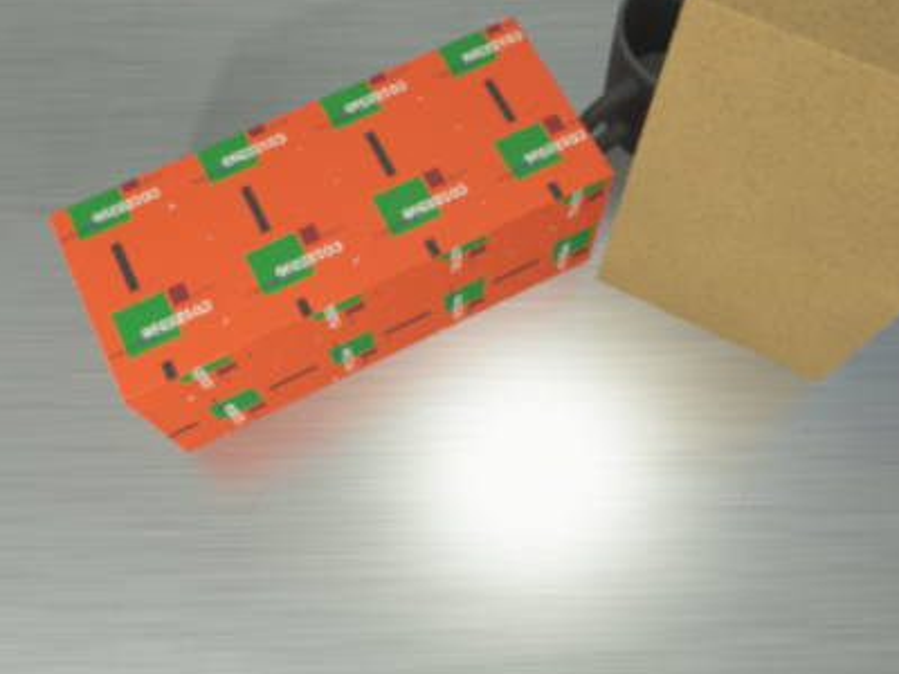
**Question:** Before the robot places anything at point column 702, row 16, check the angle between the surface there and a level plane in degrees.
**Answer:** 90

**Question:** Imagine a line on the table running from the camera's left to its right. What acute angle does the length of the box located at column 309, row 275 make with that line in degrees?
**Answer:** 27

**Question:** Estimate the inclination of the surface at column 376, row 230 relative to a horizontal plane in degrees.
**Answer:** 0

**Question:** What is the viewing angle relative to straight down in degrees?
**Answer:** 20

